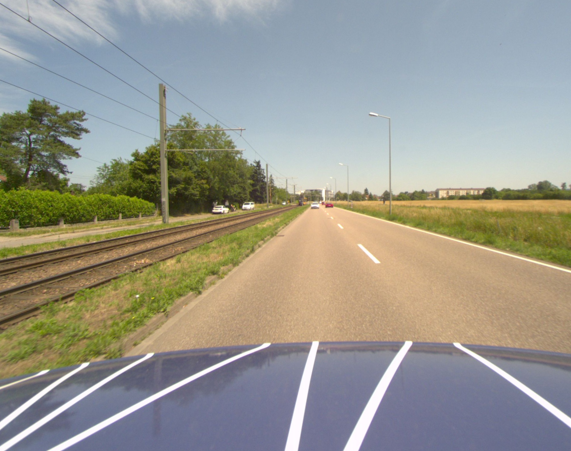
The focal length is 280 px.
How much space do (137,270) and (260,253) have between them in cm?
369

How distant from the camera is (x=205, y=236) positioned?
16392mm

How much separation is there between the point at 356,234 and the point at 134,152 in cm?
3227

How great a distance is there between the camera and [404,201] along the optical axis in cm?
6317

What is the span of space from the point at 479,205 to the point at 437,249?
33063 millimetres

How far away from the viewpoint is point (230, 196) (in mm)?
60052

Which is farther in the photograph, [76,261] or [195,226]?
[195,226]

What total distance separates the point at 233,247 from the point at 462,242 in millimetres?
8140

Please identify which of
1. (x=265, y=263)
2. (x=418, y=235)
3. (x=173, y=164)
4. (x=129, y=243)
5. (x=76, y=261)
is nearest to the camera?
(x=265, y=263)

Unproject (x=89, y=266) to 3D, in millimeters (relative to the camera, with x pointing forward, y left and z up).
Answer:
(9846, 6241, -1277)

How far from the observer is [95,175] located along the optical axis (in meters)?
68.4

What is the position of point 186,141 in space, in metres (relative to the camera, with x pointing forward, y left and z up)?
(43.95, 14.97, 13.16)

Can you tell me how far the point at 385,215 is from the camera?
2444cm

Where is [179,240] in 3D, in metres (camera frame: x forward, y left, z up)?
(15.13, 5.33, -0.74)

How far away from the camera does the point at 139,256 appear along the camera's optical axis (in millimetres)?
10663

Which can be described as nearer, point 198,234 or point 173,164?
point 198,234

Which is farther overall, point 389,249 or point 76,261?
point 76,261

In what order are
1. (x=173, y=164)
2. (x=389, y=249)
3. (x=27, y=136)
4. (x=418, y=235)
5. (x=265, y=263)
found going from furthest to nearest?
(x=27, y=136) > (x=173, y=164) > (x=418, y=235) > (x=389, y=249) > (x=265, y=263)

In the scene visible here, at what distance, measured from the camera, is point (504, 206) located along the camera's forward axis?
90.8 ft

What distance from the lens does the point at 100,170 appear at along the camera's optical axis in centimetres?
6771

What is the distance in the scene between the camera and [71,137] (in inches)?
1670

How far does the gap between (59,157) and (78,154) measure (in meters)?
6.16

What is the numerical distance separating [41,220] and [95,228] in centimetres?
326
